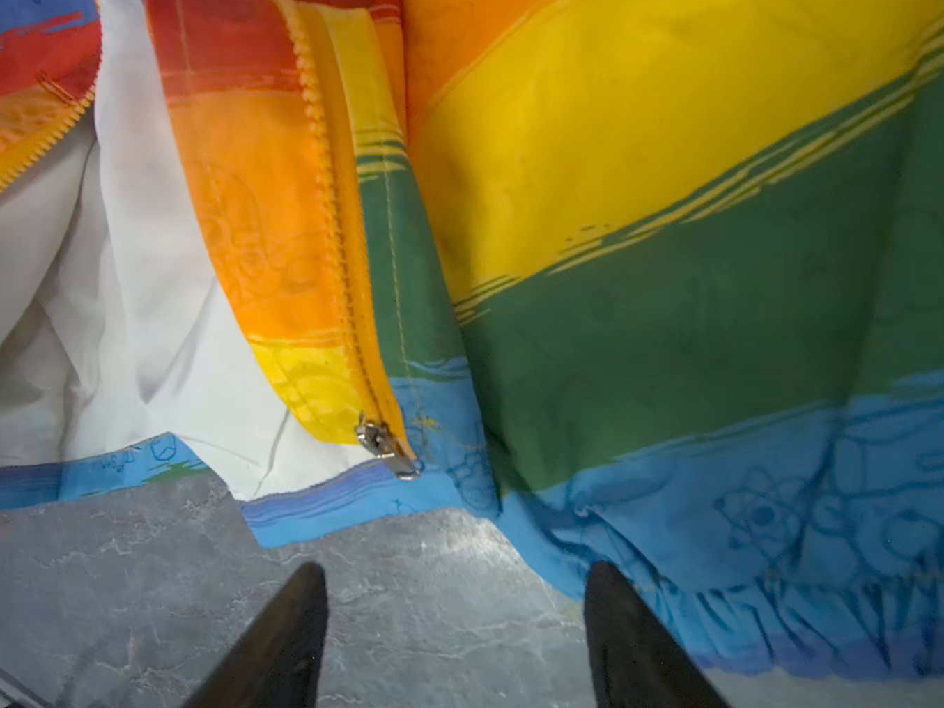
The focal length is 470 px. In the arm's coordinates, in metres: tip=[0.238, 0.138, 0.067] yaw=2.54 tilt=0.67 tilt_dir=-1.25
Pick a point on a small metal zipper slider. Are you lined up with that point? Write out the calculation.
Small metal zipper slider: pixel (387, 449)
Spot straight below the gripper: (528, 506)
Offset right in the picture ≈ -0.042 m
Offset up in the picture ≈ 0.010 m
Picture right, in the arm's axes = (cos(yaw), sin(yaw)) = (cos(2.54), sin(2.54)) = (-0.824, 0.566)
Picture up, in the arm's axes = (-sin(yaw), cos(yaw)) = (-0.566, -0.824)
Move = offset right · picture right + offset up · picture up = -0.042 · (-0.824, 0.566) + 0.010 · (-0.566, -0.824) = (0.029, -0.032) m
Target = tip + move = (0.238, 0.138) + (0.029, -0.032) = (0.267, 0.106) m
Distance to move = √(0.029² + (-0.032)²) = 0.043 m
Lined up (within 0.02 m)? 0.043 ≥ 0.02, so no
